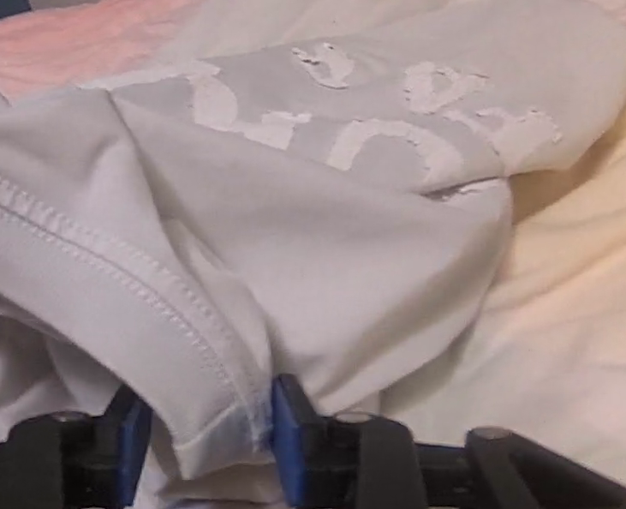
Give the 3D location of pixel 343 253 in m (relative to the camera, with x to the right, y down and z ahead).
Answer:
(0.008, 0.000, 0.162)

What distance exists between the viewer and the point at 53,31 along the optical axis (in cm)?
56.5

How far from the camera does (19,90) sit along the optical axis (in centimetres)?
47.6

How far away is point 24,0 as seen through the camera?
1.779 m

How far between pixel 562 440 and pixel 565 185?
134 mm

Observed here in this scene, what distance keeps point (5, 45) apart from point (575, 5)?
0.526 m

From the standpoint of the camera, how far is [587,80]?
0.286 m

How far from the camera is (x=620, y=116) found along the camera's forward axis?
1.000 ft

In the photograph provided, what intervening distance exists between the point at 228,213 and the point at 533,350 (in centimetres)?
11.4

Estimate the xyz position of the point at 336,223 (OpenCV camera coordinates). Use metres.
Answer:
(0.006, -0.008, 0.162)

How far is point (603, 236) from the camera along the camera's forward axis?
23.8 cm

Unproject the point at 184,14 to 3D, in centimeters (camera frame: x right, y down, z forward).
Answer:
(-10.8, -21.1, 52.5)

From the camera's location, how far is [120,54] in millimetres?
485

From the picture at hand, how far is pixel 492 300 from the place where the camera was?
0.714 feet

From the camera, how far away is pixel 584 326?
204 mm
